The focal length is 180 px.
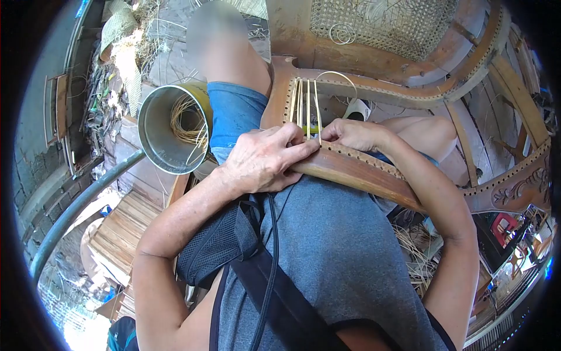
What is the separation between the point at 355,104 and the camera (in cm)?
67.1

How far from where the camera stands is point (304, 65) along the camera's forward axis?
0.398m

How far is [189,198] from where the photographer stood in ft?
0.795

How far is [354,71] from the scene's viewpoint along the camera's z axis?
0.395m

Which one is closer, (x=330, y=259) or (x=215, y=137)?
(x=330, y=259)

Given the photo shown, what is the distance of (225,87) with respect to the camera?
0.273m

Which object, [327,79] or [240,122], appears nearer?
[240,122]

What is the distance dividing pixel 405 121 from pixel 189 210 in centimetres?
54.6

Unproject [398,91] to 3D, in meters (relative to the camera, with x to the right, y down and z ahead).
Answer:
(0.276, -0.212, 0.348)

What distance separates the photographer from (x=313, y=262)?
20.1 centimetres

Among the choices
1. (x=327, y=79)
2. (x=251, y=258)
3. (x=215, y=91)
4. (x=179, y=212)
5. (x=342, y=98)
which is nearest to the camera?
(x=251, y=258)

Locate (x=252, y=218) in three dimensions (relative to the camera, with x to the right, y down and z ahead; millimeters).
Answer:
(-54, 66, 272)

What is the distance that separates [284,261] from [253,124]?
0.241 meters

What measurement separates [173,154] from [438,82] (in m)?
0.935

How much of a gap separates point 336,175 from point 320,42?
0.316m

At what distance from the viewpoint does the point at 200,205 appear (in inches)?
9.64

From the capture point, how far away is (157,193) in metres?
0.984

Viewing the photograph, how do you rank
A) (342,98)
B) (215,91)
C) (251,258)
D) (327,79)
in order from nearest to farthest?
(251,258) → (215,91) → (327,79) → (342,98)

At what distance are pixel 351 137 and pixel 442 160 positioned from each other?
0.278 metres

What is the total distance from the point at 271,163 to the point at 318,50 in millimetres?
326

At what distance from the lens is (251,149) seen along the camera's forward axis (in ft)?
0.758

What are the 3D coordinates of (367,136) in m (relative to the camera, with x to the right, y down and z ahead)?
(0.127, -0.064, 0.262)
